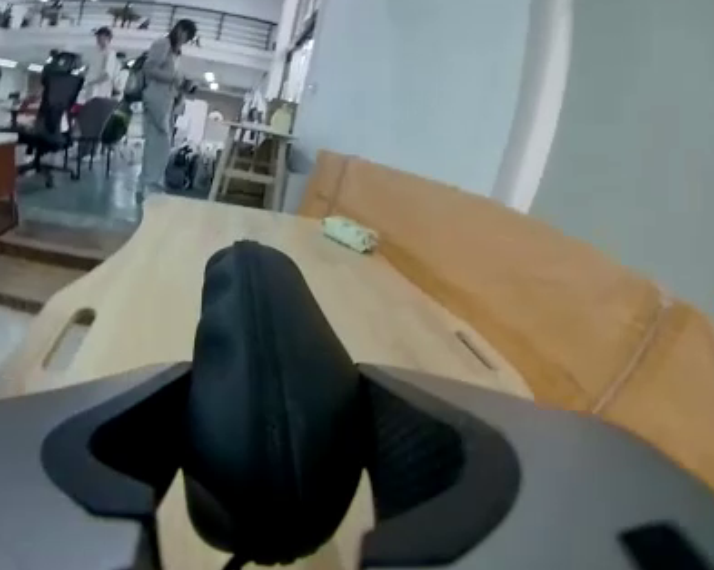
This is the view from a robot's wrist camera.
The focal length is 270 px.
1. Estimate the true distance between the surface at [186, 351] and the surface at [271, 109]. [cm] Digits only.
267
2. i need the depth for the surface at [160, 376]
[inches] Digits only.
3
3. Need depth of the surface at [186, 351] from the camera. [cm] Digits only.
29
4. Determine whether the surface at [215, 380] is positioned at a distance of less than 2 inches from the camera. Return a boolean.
False
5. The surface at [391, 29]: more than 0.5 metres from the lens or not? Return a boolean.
True
